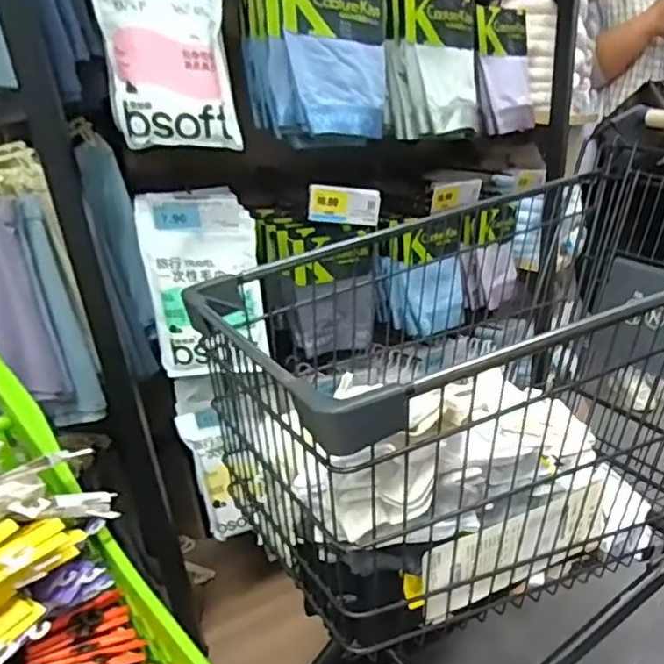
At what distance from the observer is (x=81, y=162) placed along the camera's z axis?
39.67 inches

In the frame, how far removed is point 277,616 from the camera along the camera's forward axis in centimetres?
115.8

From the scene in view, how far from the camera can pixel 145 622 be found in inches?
23.01

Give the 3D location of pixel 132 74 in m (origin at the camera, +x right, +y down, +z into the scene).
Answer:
(-0.209, -0.281, 0.868)

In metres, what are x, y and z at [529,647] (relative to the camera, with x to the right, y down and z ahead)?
(0.368, 0.598, 1.036)

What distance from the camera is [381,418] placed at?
18.48 inches

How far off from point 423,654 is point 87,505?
75.6 centimetres

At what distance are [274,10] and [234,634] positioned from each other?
3.275 ft

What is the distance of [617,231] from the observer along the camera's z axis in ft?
3.323

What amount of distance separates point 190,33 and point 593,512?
0.726 meters

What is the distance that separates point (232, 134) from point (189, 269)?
0.184 metres

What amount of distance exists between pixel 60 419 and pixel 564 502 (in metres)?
0.702

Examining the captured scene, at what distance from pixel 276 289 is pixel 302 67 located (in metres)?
0.288

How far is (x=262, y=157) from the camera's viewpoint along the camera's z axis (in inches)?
48.40

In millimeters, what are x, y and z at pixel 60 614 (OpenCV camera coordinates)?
(-233, 259, 589)

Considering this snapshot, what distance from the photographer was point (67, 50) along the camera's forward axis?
96.8 centimetres

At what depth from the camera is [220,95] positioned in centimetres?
88.5

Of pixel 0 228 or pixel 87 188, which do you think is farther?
pixel 87 188

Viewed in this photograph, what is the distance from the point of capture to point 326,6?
902 millimetres
